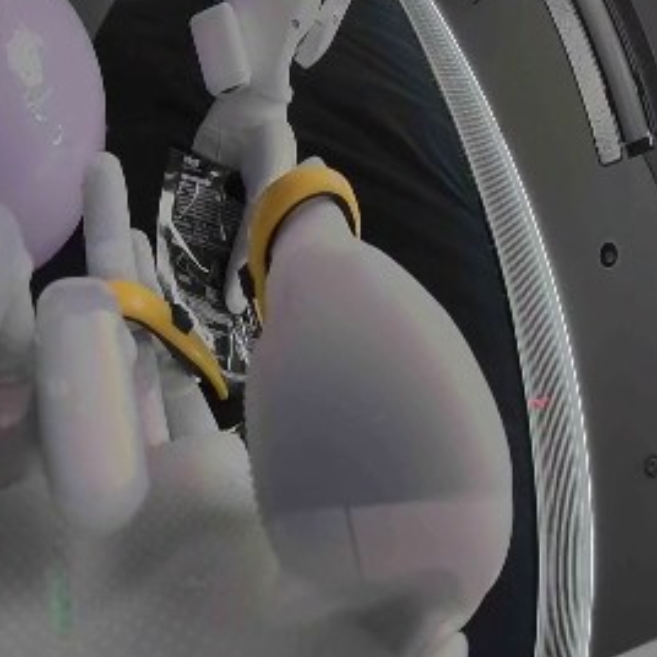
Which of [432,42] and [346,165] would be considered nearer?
[346,165]

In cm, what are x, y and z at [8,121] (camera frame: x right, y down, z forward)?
(-13.4, -7.1, 8.4)

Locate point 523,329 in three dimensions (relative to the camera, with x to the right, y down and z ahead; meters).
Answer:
(0.862, 0.023, 1.375)

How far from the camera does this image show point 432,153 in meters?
1.421

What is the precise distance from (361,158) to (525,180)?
0.845 m

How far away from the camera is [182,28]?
2.776 ft

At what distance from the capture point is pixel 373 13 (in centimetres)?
161.0

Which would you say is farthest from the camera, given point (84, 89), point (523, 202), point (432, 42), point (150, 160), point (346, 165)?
point (432, 42)

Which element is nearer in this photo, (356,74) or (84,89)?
(84,89)

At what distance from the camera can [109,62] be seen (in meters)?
0.680

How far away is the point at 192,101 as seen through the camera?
802 mm

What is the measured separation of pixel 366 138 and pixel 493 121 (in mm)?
812

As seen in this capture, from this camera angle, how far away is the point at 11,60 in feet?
0.246

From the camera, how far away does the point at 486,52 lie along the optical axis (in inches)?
58.95

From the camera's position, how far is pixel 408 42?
1713 millimetres

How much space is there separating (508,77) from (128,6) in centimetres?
174.1

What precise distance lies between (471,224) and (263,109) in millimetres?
1419

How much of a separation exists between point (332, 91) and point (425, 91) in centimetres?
72.4

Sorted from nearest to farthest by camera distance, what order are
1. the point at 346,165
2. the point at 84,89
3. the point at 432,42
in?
the point at 84,89, the point at 346,165, the point at 432,42

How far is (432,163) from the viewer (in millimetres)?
1393

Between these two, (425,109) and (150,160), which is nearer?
(150,160)

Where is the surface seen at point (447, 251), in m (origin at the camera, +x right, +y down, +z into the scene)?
(0.473, -0.228, 1.275)

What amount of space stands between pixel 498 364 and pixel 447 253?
411 millimetres
